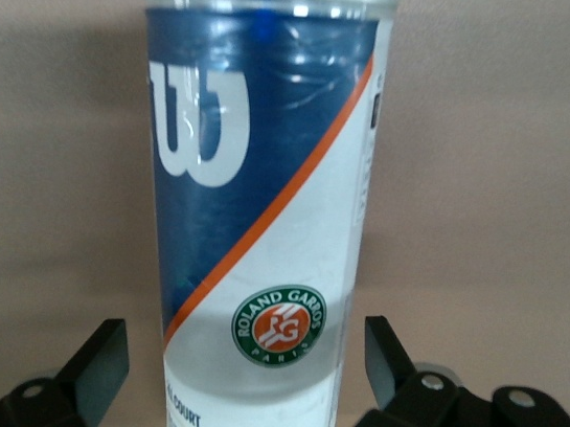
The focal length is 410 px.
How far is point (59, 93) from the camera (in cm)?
16.5
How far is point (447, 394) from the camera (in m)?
0.10
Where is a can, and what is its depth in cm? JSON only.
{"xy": [261, 186], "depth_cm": 10.7}
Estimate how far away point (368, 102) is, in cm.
11.2
